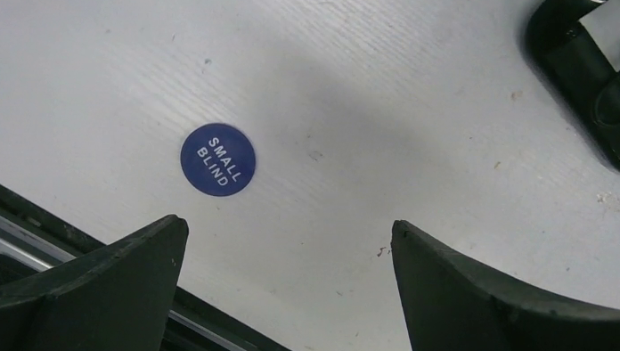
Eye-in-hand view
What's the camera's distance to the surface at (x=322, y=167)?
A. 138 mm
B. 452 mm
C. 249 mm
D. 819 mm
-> C
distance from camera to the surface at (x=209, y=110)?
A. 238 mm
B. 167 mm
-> A
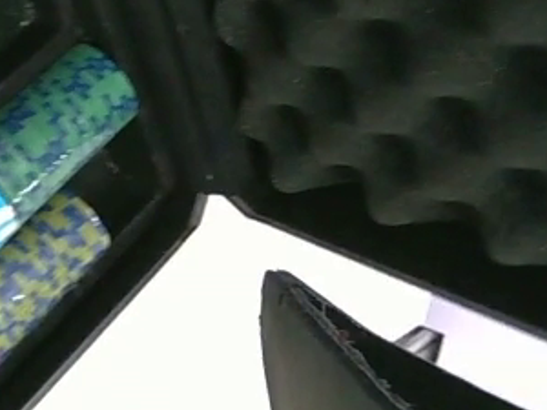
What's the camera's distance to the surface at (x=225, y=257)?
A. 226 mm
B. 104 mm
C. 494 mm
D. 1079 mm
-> C
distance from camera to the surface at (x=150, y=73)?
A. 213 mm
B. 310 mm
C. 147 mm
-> B
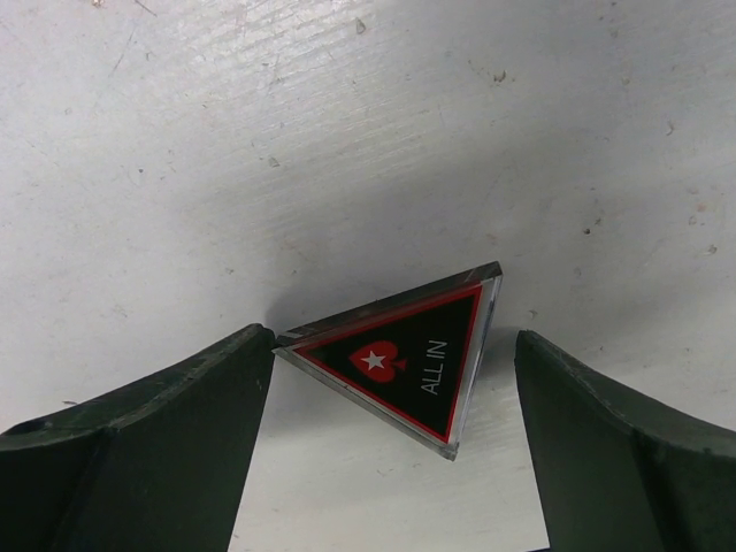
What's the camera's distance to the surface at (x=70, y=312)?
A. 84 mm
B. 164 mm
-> B
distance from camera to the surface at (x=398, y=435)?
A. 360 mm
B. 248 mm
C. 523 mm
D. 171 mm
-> D
